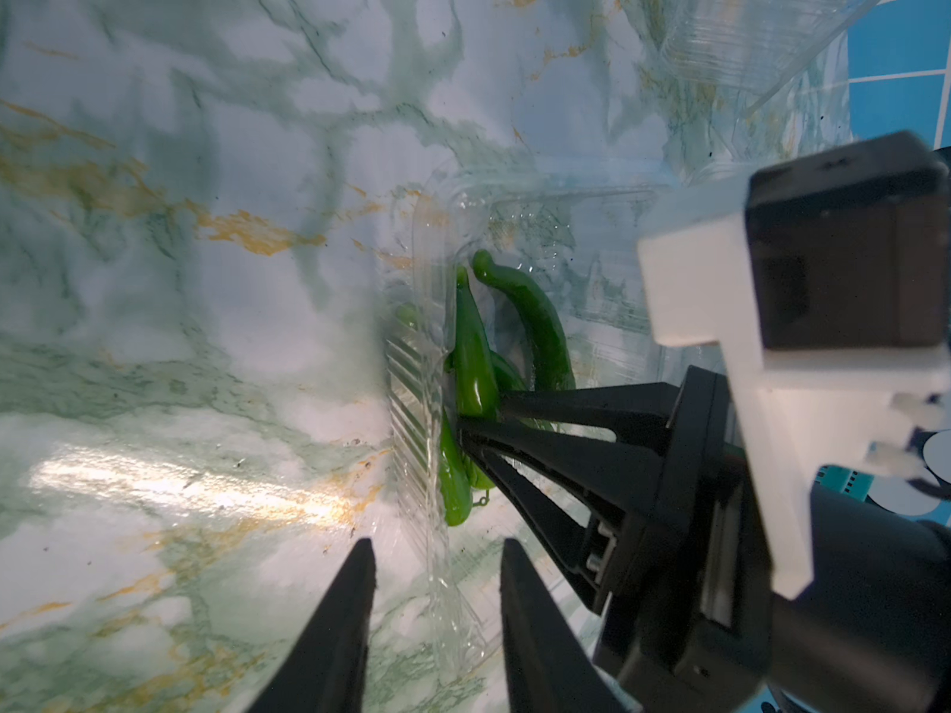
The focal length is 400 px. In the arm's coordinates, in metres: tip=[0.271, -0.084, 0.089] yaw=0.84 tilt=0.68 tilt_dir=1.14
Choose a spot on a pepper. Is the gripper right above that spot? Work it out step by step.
Pepper: pixel (452, 461)
Going straight down, the gripper lands at: (307, 427)
Gap right in the picture ~ 0.055 m
Gap up in the picture ~ -0.024 m
Picture right, in the arm's axes = (cos(yaw), sin(yaw)) = (cos(0.84), sin(0.84)) = (0.667, 0.745)
Picture up, in the arm's axes = (-sin(yaw), cos(yaw)) = (-0.745, 0.667)
Move = gap right * picture right + gap up * picture up = 0.055 * (0.667, 0.745) + (-0.024) * (-0.745, 0.667) = (0.055, 0.025) m
Target = tip + move = (0.271, -0.084) + (0.055, 0.025) = (0.326, -0.059) m
Length of the move = sqrt(0.055**2 + 0.025**2) = 0.060 m
Lined up (within 0.02 m)? 0.060 >= 0.02, so no
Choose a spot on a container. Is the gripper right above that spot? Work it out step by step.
Container: pixel (555, 216)
Going straight down, the gripper lands at: (307, 427)
Gap right in the picture ~ 0.137 m
Gap up in the picture ~ 0.072 m
Picture right, in the arm's axes = (cos(yaw), sin(yaw)) = (cos(0.84), sin(0.84)) = (0.667, 0.745)
Picture up, in the arm's axes = (-sin(yaw), cos(yaw)) = (-0.745, 0.667)
Move = gap right * picture right + gap up * picture up = 0.137 * (0.667, 0.745) + 0.072 * (-0.745, 0.667) = (0.038, 0.150) m
Target = tip + move = (0.271, -0.084) + (0.038, 0.150) = (0.309, 0.066) m
Length of the move = sqrt(0.038**2 + 0.150**2) = 0.155 m
Lined up (within 0.02 m)? 0.155 >= 0.02, so no
